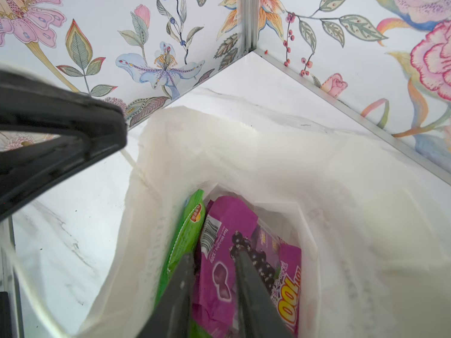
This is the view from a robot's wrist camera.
is the green packet located at (184, 227) more right than the gripper fingers
Format: JSON -> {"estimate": false}
tcp to the green packet located at (184, 227) along the approach axis, how far
In mm, please. Format: JSON -> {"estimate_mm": 100}
